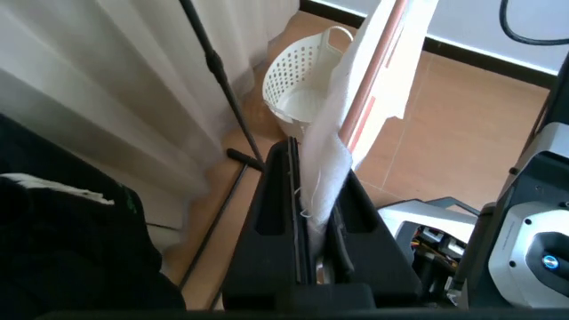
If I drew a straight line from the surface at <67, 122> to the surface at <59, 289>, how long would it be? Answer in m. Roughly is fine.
Roughly 0.4 meters in a straight line.
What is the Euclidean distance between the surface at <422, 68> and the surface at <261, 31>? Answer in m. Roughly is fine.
approx 0.9 meters
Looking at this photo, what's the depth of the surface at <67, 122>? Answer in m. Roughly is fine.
It's 0.6 meters away.
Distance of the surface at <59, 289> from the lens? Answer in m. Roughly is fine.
Close to 0.3 meters.
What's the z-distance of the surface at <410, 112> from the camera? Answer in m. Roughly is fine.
About 1.4 meters.
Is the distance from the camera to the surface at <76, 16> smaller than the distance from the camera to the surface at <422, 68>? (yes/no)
Yes
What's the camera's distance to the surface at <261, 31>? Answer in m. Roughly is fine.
About 1.4 meters from the camera.
